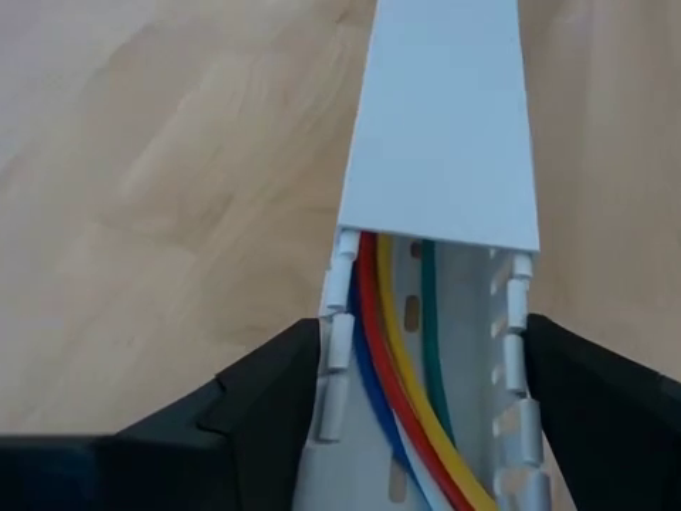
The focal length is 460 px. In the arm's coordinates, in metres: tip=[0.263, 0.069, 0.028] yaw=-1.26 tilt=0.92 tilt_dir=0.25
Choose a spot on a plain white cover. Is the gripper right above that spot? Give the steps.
Plain white cover: pixel (441, 114)
Going straight down, the gripper lands at: (421, 353)
Gap right in the image ≈ 0.002 m
Gap up in the image ≈ 0.056 m
Image right, in the arm's axes = (cos(yaw), sin(yaw)) = (cos(-1.26), sin(-1.26)) = (0.306, -0.952)
Image up, in the arm's axes = (-sin(yaw), cos(yaw)) = (0.952, 0.306)
Move = gap right · image right + gap up · image up = 0.002 · (0.306, -0.952) + 0.056 · (0.952, 0.306) = (0.054, 0.015) m
Goal = tip + move = (0.263, 0.069) + (0.054, 0.015) = (0.317, 0.084) m
Distance to move = √(0.054² + 0.015²) = 0.056 m
Lined up (within 0.02 m)? 0.056 ≥ 0.02, so no
